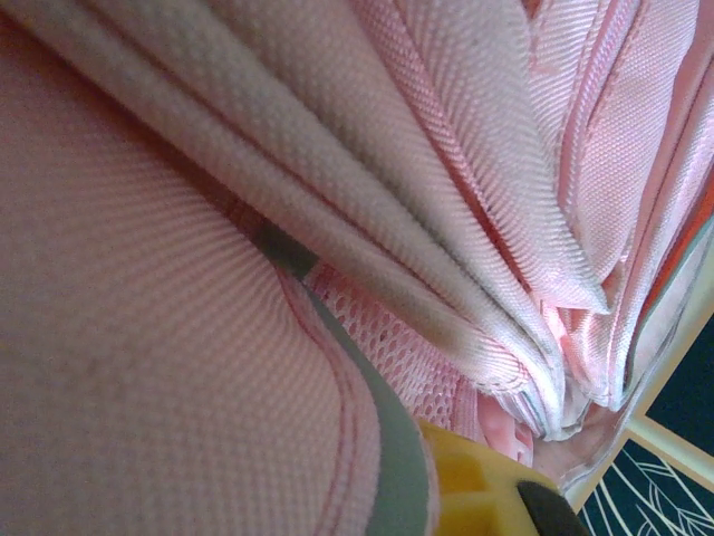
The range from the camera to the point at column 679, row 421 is 642 mm.
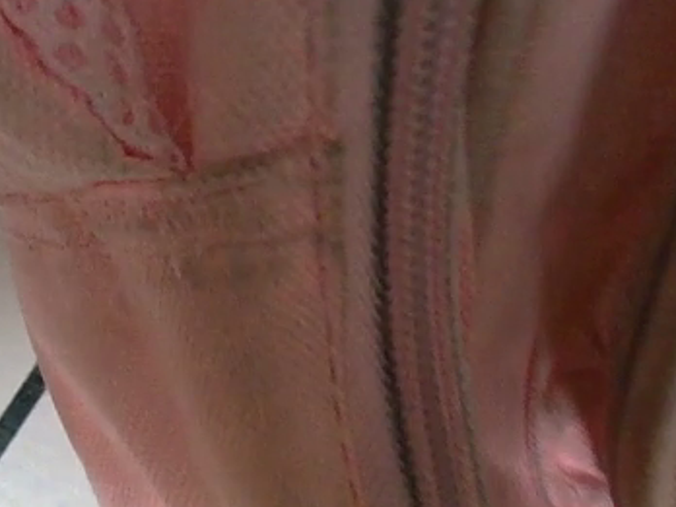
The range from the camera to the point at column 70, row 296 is 84 mm.
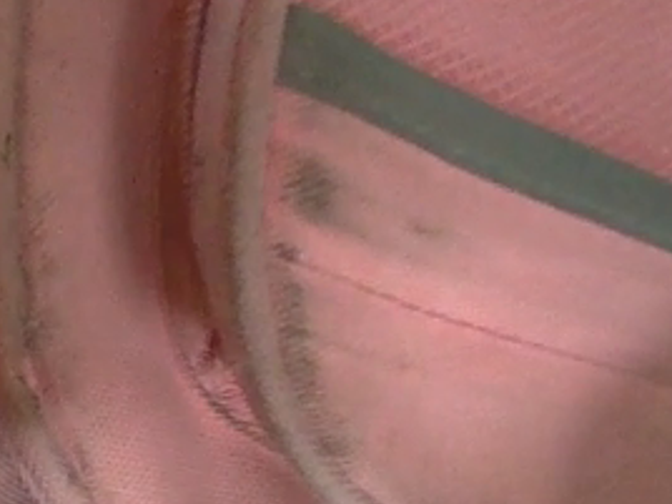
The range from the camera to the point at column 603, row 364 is 145 mm.
